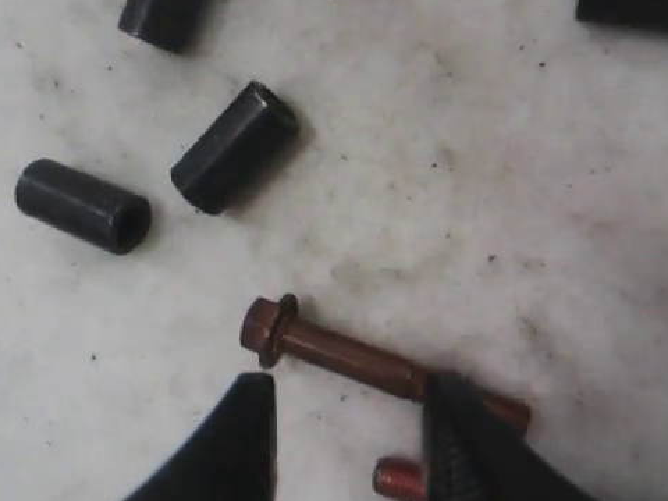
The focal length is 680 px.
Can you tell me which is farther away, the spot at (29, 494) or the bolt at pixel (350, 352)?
The spot at (29, 494).
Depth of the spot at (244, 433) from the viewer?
~3.7 in.
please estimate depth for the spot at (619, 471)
~6.4 in.
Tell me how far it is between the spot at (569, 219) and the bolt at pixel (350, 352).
~2.5 in.
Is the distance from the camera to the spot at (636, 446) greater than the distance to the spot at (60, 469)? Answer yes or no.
No.
